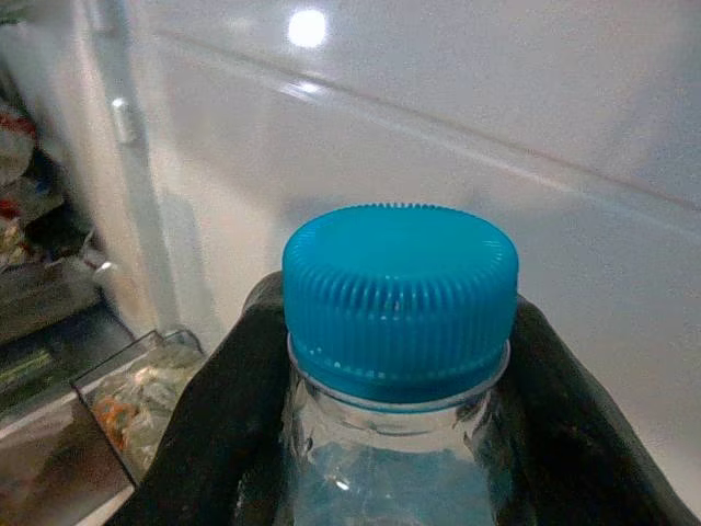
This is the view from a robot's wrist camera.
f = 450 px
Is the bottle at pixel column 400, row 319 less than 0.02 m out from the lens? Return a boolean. false
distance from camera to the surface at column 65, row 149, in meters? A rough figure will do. Estimated at 0.50 m.
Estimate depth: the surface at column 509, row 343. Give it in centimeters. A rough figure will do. Looks like 7 cm.
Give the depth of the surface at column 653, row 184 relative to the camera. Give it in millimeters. Somewhere near 117 mm.
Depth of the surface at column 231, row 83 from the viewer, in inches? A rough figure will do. Roughly 9 in.
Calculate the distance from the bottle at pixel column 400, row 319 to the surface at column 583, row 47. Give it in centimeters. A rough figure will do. Straight line: 10 cm.
